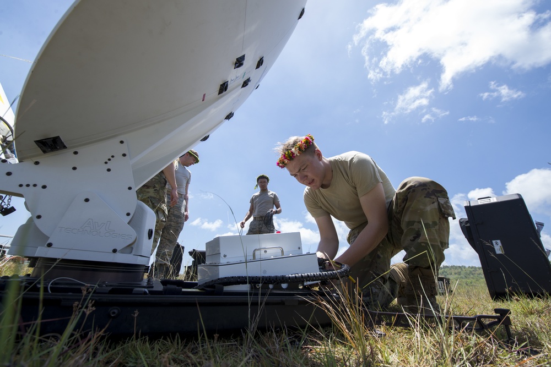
Query: What's the overall length of the flower crown seen at column 295, row 151 (centimetres)?
Result: About 24 centimeters, I think.
Query: Which of the flower crown seen at column 295, row 151 and the camouflage trousers seen at column 407, row 235 is at the front, depth-wise?
Result: I'd say the camouflage trousers.
Query: Quick check: width of the tan t-shirt seen at column 347, row 189 (centimetres)?
Result: Close to 43 centimeters.
Query: What distance separates the tan t-shirt seen at column 347, row 189 from the camera (centimetres)?
Result: It's about 178 centimeters away.
Query: How much distance separates the camera from the soldier's boot seen at column 421, row 292 (centimetres)?
Result: Estimated at 143 centimeters.
Query: Edge to edge, how wide is the camouflage trousers seen at column 407, row 235 (centimetres)?
Result: Just about 37 centimeters.
